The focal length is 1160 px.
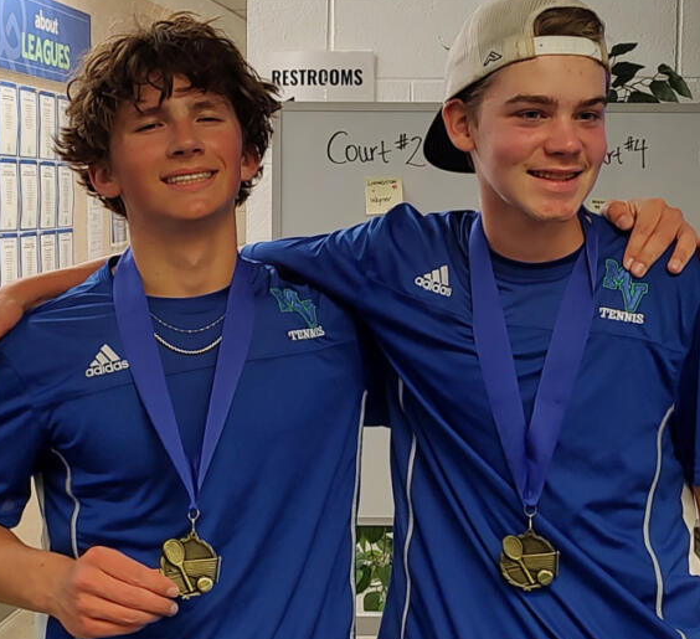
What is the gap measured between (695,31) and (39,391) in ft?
7.25

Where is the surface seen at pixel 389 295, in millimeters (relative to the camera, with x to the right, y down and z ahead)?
(50, -30, 1493)

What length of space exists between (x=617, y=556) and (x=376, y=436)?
139 cm

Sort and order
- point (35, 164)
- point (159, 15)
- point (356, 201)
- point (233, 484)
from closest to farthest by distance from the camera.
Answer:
point (233, 484) < point (159, 15) < point (356, 201) < point (35, 164)

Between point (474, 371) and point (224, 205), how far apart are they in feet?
1.20

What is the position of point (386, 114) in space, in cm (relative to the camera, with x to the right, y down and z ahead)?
(8, -46, 266)

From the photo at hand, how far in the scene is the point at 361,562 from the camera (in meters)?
2.75

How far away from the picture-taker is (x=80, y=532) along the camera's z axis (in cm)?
136

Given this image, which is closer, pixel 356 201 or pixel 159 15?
pixel 159 15

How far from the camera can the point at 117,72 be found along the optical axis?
4.74 feet

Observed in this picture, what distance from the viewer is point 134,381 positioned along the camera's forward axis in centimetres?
136

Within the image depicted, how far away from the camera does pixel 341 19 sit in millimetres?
3045

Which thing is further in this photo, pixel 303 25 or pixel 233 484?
pixel 303 25

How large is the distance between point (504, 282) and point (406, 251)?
0.15 meters

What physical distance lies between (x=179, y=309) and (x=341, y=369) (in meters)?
0.22

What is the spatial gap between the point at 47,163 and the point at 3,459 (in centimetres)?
380

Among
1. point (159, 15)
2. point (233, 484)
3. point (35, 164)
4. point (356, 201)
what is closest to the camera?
point (233, 484)

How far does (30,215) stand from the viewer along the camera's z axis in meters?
4.78

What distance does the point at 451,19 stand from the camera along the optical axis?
3.03 m

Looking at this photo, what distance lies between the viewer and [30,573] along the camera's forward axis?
4.28 feet

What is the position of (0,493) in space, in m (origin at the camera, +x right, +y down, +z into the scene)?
(-0.41, 0.21, 1.37)

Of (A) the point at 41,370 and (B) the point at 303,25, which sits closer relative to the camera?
(A) the point at 41,370

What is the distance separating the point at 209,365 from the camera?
1.39 meters
